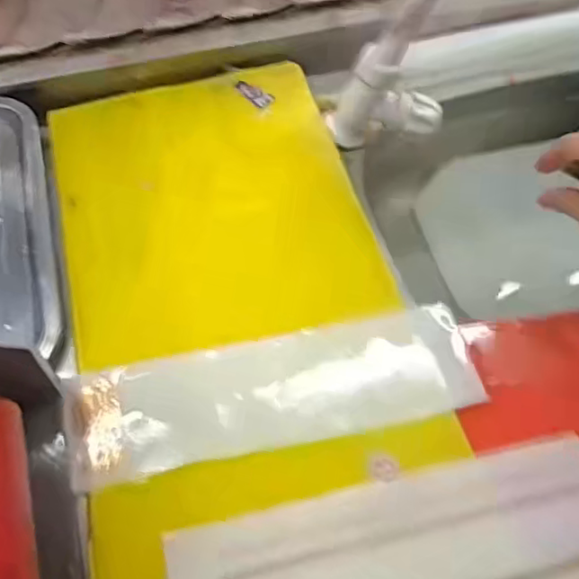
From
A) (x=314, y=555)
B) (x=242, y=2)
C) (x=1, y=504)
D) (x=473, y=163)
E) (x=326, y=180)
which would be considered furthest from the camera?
(x=473, y=163)

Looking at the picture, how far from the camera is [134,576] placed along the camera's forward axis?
377mm

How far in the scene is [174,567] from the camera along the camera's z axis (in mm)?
379

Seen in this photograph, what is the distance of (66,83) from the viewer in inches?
20.70

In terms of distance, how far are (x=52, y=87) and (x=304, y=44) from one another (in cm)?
24.8

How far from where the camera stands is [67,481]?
39.6cm

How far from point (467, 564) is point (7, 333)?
0.332m

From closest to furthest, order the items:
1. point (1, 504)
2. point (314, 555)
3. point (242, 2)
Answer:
point (1, 504) → point (314, 555) → point (242, 2)

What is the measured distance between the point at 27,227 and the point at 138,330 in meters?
0.126

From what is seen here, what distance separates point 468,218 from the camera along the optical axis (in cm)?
66.1

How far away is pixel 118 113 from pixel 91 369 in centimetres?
23.9

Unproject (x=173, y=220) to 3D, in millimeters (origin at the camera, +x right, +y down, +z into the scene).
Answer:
(-96, -58, 482)

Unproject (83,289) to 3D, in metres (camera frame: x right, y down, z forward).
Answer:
(-0.157, -0.002, 0.450)

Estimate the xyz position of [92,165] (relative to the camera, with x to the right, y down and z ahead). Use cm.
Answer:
(-17.1, -10.8, 49.6)

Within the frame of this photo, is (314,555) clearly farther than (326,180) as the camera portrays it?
No

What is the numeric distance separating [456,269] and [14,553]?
0.504 meters

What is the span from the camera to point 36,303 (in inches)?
17.12

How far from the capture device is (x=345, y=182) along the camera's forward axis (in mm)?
514

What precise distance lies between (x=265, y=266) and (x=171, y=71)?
0.223 metres

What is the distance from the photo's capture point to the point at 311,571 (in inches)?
15.79

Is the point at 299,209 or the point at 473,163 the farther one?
the point at 473,163

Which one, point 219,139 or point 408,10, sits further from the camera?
point 219,139

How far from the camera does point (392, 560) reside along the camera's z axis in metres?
0.410
